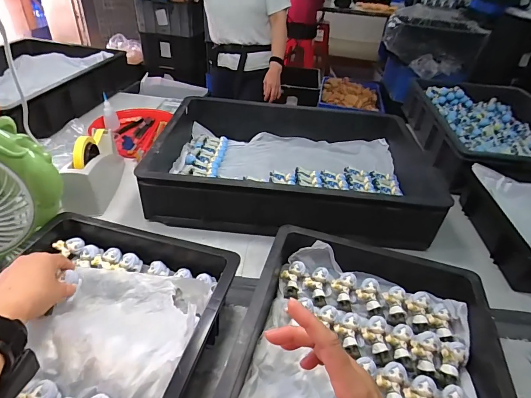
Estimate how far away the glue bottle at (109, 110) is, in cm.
96.5
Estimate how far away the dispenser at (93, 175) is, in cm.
72.9
